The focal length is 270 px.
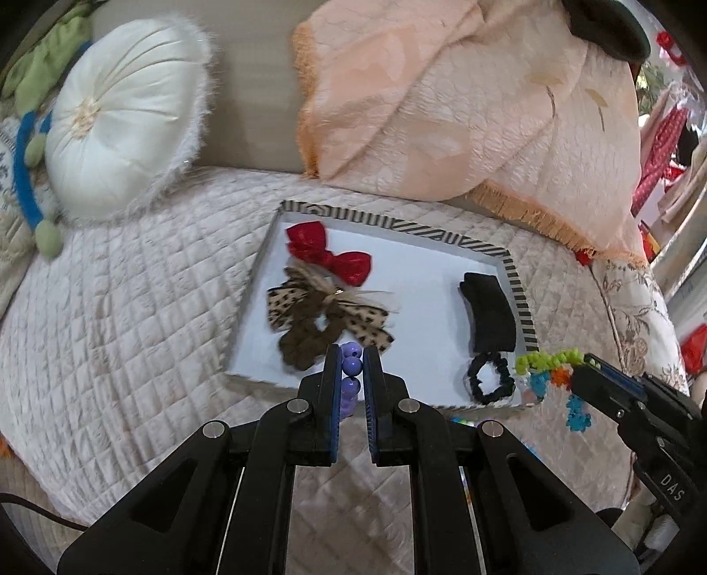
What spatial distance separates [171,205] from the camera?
1.144 ft

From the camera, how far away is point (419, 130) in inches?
13.98

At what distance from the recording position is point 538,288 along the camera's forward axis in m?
0.372

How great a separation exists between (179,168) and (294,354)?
31.3 centimetres

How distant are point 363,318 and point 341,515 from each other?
18.6 centimetres

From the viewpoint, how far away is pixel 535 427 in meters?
0.239

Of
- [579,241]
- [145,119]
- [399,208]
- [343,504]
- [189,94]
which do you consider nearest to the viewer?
[343,504]

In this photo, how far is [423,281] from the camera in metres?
0.332

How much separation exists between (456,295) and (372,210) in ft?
0.585

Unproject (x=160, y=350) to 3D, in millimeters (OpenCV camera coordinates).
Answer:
(-198, 64, 231)

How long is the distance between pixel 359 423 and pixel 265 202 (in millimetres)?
323

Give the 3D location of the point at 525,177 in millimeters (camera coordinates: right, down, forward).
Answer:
(296, -189, 361)

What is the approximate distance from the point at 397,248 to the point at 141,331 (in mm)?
334

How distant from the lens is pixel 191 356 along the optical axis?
0.774 ft

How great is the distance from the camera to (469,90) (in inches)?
11.87

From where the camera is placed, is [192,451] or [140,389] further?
[140,389]

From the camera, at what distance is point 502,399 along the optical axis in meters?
0.253

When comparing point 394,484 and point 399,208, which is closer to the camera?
point 394,484

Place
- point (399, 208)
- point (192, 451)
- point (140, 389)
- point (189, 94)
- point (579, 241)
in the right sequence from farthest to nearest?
point (579, 241), point (399, 208), point (189, 94), point (140, 389), point (192, 451)

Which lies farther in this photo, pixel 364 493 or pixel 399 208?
pixel 399 208

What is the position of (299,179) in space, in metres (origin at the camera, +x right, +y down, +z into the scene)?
(-0.086, -0.188, 0.434)

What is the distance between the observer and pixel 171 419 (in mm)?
194

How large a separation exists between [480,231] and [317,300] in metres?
0.323
